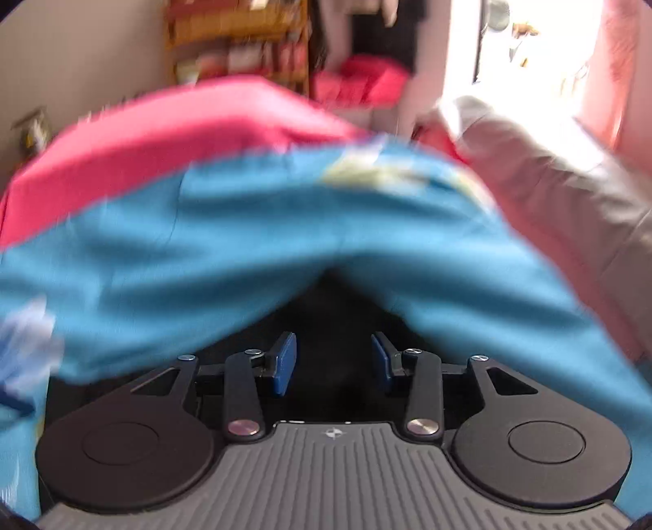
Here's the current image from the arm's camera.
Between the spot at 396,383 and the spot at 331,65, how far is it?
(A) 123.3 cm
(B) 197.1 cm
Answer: B
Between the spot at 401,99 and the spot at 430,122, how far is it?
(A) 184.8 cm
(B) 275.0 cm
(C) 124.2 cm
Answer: C
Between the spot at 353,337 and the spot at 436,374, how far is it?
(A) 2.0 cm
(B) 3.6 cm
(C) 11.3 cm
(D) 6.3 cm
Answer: C
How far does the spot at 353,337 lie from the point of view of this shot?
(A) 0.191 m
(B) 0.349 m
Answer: A
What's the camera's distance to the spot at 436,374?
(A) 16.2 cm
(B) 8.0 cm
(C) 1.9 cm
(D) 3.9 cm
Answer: B
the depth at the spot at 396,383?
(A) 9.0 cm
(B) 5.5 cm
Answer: A
